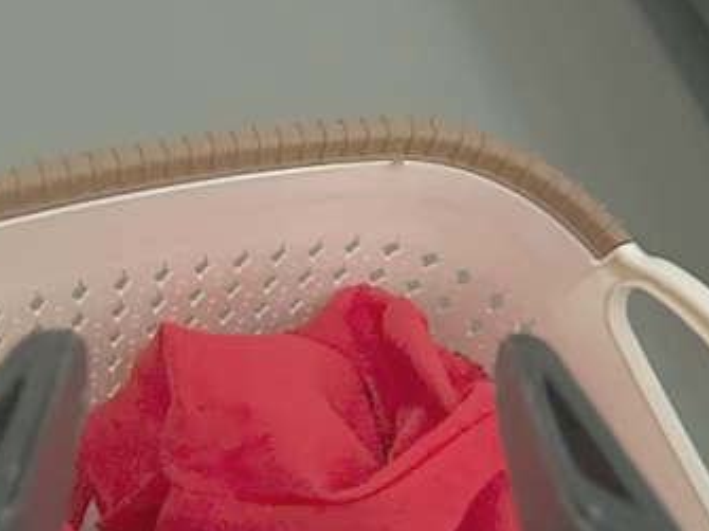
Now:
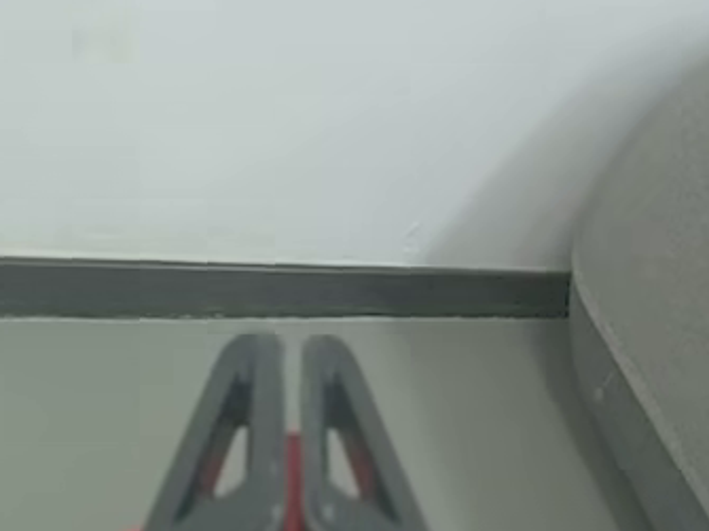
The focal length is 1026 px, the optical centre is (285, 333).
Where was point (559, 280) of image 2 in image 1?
out of view
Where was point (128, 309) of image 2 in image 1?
out of view
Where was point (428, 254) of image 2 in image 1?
out of view
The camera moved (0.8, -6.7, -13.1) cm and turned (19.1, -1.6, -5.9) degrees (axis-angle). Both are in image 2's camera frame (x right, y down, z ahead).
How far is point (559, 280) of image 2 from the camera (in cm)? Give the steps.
In image 1: out of view, so can't triangulate
Depth ≈ 78.2 cm
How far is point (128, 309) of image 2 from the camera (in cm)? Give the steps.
In image 1: out of view, so can't triangulate
Depth ≈ 69.5 cm
